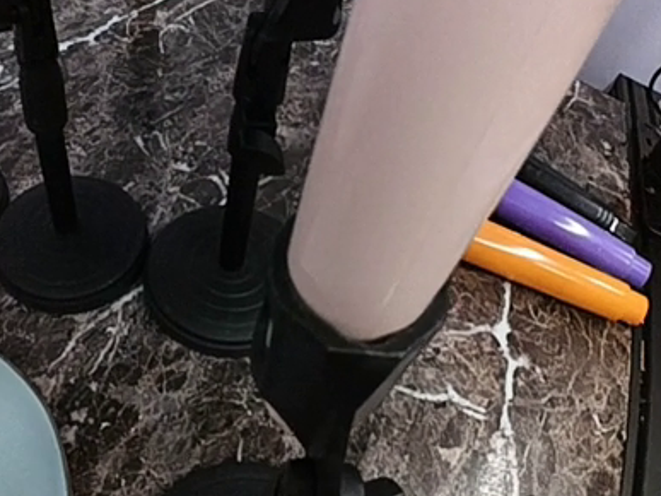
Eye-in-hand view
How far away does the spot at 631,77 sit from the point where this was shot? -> approx. 0.709 metres
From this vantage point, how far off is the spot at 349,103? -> approx. 0.086 metres
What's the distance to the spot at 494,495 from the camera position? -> approx. 0.323 metres
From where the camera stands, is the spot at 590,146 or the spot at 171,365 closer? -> the spot at 171,365
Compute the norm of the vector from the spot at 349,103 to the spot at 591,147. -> approx. 0.566 metres
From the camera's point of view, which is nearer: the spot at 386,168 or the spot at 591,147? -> the spot at 386,168
